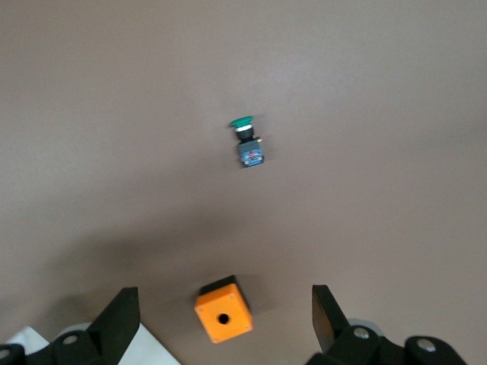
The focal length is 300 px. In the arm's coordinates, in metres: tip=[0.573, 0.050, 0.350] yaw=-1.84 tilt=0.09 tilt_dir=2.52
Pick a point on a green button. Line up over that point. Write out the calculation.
Green button: pixel (246, 142)
Spot straight below the gripper: (243, 178)
Offset right in the image ≈ 0.007 m
Offset up in the image ≈ 0.063 m
Image right, in the arm's axes = (cos(yaw), sin(yaw)) = (cos(-1.84), sin(-1.84)) = (-0.266, -0.964)
Image up, in the arm's axes = (-sin(yaw), cos(yaw)) = (0.964, -0.266)
Move = offset right × image right + offset up × image up = 0.007 × (-0.266, -0.964) + 0.063 × (0.964, -0.266) = (0.059, -0.024) m
Goal = tip + move = (0.573, 0.050) + (0.059, -0.024) = (0.632, 0.026) m
Distance to move = √(0.059² + (-0.024)²) = 0.064 m
Lined up to begin with (within 0.02 m)? 0.064 ≥ 0.02, so no
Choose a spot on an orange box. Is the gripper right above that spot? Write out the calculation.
Orange box: pixel (222, 318)
Spot straight below the gripper: (243, 178)
Offset right in the image ≈ -0.038 m
Offset up in the image ≈ -0.238 m
Image right, in the arm's axes = (cos(yaw), sin(yaw)) = (cos(-1.84), sin(-1.84)) = (-0.266, -0.964)
Image up, in the arm's axes = (-sin(yaw), cos(yaw)) = (0.964, -0.266)
Move = offset right × image right + offset up × image up = -0.038 × (-0.266, -0.964) + (-0.238) × (0.964, -0.266) = (-0.219, 0.100) m
Goal = tip + move = (0.573, 0.050) + (-0.219, 0.100) = (0.354, 0.150) m
Distance to move = √((-0.219)² + 0.100²) = 0.241 m
Lined up (within 0.02 m)? 0.241 ≥ 0.02, so no
